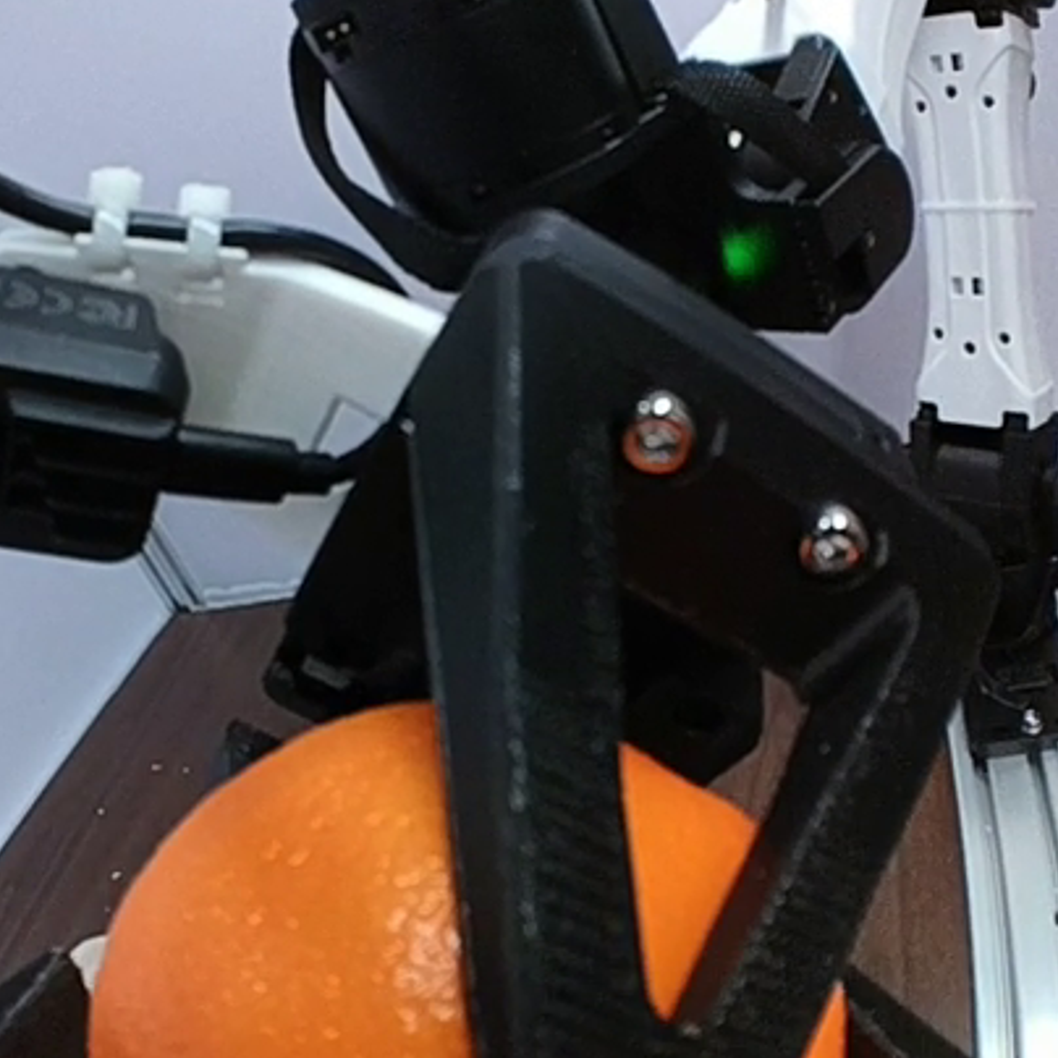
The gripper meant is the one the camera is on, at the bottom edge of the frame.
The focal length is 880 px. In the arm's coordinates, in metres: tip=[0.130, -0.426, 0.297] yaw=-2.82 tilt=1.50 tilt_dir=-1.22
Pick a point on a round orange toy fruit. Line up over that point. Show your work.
Round orange toy fruit: pixel (278, 991)
Going straight down, the gripper lands: below the picture
Error right in the picture ≈ 0.003 m
Error up in the picture ≈ -0.021 m (measured in the arm's xy plane; from this camera angle, the point appears above the landing spot)
Picture right, in the arm's axes = (cos(yaw), sin(yaw)) = (cos(-2.82), sin(-2.82)) = (-0.949, -0.316)
Picture up, in the arm's axes = (-sin(yaw), cos(yaw)) = (0.316, -0.949)
Move = error right · picture right + error up · picture up = 0.003 · (-0.949, -0.316) + (-0.021) · (0.316, -0.949) = (-0.009, 0.019) m
Target = tip + move = (0.130, -0.426) + (-0.009, 0.019) = (0.121, -0.407) m
Length of the move = √((-0.009)² + 0.019²) = 0.021 m
Lined up before moving (within 0.02 m)? 0.021 ≥ 0.02, so no
